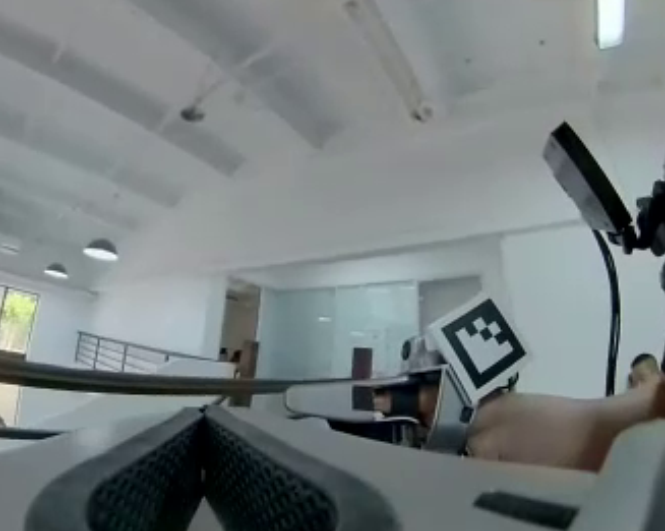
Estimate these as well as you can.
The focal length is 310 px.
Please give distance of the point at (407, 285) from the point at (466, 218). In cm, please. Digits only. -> 221.2
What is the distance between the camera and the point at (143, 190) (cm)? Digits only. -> 427.5
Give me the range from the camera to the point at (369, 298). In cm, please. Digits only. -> 522.8
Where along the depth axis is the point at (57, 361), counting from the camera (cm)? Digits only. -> 453.9
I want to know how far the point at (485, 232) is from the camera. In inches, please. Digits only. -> 113.3
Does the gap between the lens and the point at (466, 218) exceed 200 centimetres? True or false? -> True
